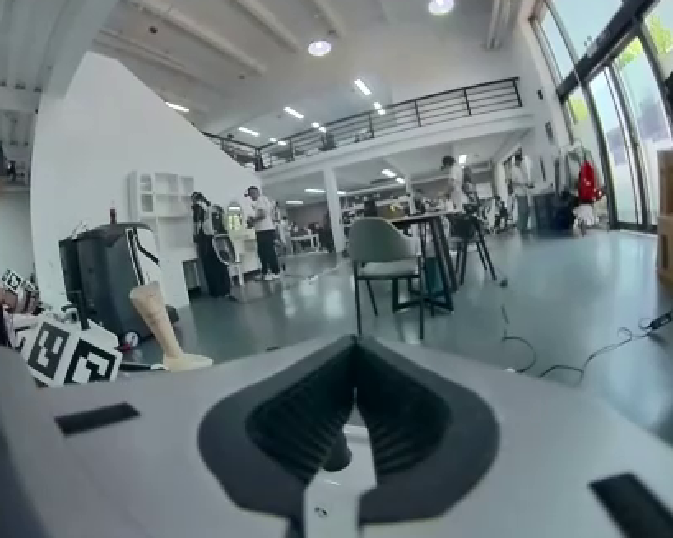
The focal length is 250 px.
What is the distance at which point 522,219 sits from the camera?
4.729 meters

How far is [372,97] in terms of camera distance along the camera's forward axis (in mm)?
6294

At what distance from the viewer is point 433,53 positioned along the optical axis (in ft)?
14.980

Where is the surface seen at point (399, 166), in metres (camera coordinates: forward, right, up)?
(6.442, 1.770, 2.862)

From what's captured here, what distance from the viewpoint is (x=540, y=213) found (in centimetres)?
423.6

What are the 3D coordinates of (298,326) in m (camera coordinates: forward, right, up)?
(2.121, -0.318, -0.487)

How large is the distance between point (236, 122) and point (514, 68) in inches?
339.33

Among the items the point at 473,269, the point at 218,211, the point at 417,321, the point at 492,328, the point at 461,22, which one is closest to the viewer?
the point at 492,328

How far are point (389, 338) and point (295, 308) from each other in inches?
49.19

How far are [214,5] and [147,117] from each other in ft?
12.313

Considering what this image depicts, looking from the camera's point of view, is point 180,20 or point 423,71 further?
point 423,71

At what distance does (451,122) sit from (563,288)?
4912 mm

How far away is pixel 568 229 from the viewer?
3419 millimetres

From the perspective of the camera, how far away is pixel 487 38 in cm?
368.1

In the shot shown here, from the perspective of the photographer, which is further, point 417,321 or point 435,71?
point 435,71

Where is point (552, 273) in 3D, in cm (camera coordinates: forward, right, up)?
(188.9, 202.2, -14.6)

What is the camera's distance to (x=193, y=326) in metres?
2.364

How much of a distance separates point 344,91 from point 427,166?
3592 millimetres

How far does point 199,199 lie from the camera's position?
128.31 inches

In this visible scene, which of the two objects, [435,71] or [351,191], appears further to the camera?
[351,191]

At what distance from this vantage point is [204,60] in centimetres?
498.4

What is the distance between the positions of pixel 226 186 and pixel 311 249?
372.1 centimetres

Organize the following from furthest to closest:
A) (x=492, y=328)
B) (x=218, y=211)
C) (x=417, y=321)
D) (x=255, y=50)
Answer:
(x=255, y=50), (x=218, y=211), (x=417, y=321), (x=492, y=328)
